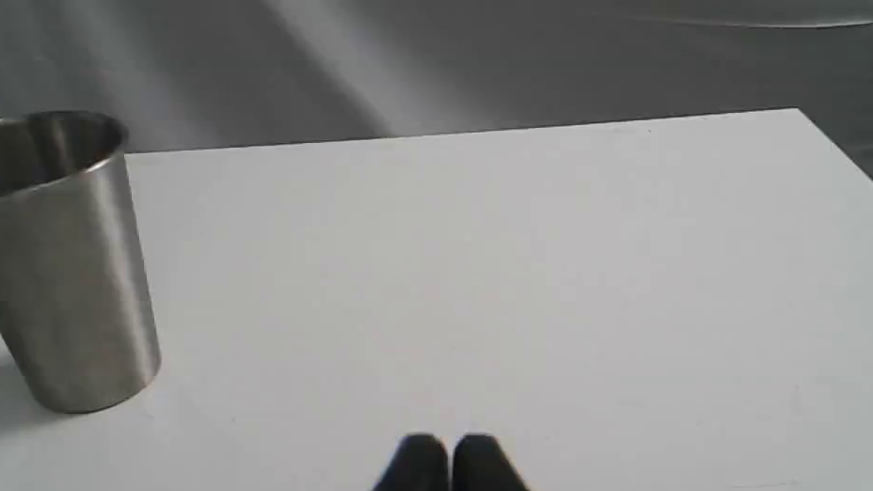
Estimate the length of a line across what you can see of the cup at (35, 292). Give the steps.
True span: about 13.7 cm
Edges: (9, 119), (54, 409)
Span in the image = sqrt((54 - 9)^2 + (409 - 119)^2) = 293 px
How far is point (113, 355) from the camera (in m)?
0.405
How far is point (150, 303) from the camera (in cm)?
42.2
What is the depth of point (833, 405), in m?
0.411
